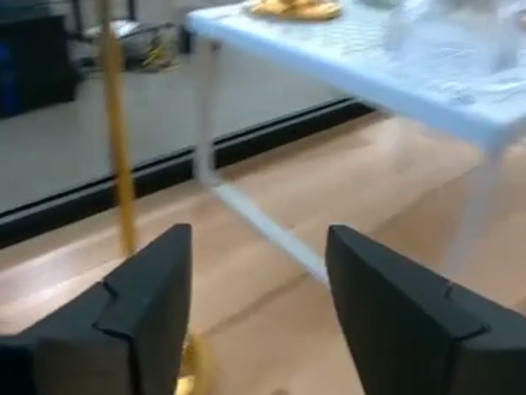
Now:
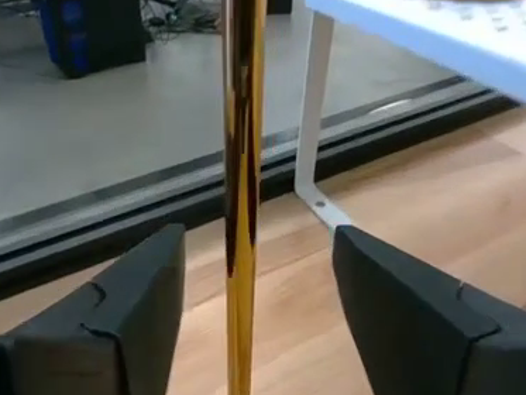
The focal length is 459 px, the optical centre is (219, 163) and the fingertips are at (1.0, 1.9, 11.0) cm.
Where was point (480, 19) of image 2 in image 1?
[311, 35]
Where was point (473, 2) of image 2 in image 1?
[305, 24]
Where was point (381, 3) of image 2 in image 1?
[243, 26]
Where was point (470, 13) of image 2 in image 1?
[304, 31]
